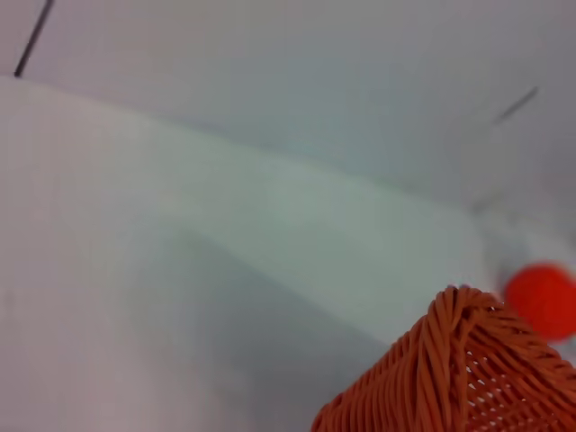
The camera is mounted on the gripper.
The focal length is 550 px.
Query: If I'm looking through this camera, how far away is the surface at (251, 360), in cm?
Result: 33.4 cm
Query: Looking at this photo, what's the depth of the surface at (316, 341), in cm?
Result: 36.8 cm
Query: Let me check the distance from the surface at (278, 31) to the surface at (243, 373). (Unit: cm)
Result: 21.8 cm
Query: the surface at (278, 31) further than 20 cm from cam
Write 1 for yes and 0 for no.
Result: 1
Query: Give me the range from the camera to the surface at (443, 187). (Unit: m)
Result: 0.537 m
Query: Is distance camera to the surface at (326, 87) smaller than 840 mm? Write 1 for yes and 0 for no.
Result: 1
